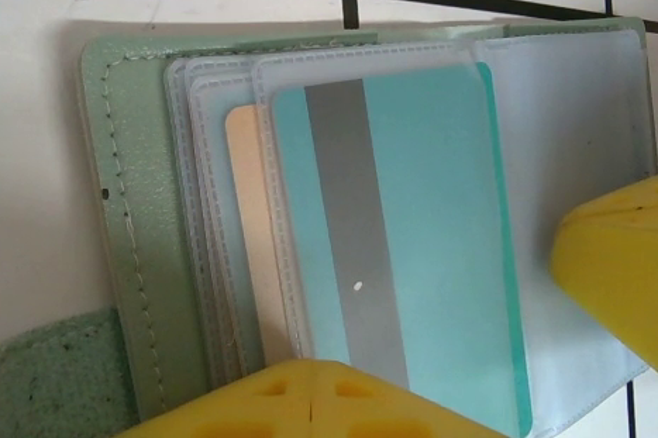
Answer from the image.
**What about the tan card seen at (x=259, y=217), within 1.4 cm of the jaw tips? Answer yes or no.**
no

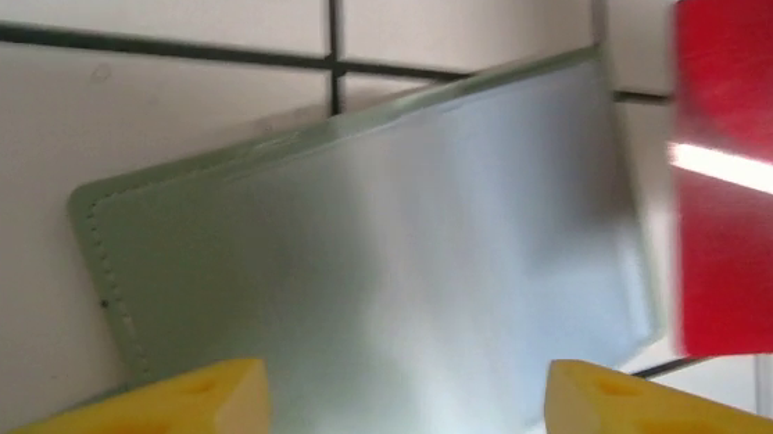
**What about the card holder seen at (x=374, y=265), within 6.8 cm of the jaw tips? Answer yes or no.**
yes

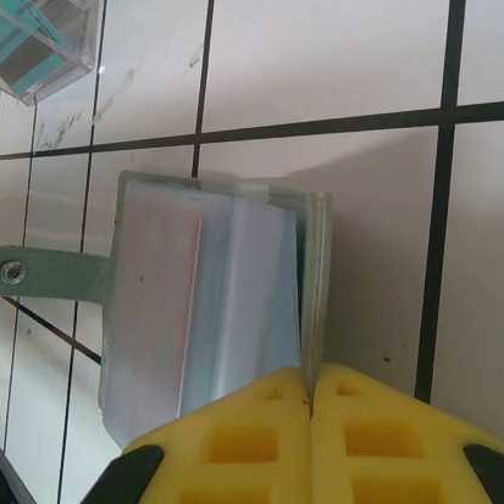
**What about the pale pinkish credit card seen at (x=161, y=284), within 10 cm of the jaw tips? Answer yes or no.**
yes

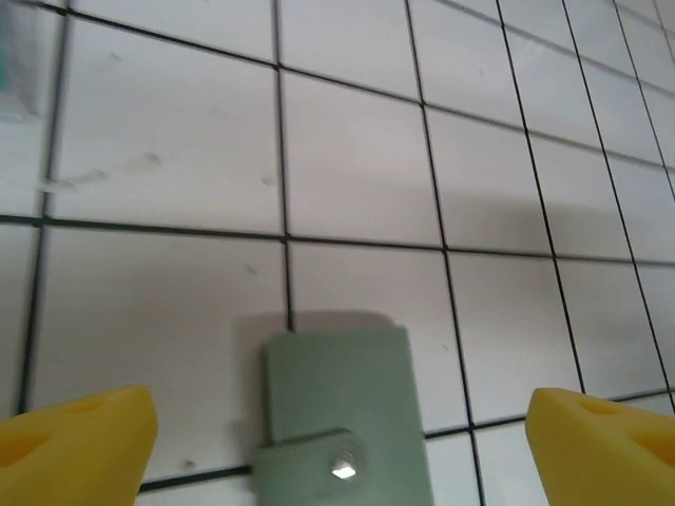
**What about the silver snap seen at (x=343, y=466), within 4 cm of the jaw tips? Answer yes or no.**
no

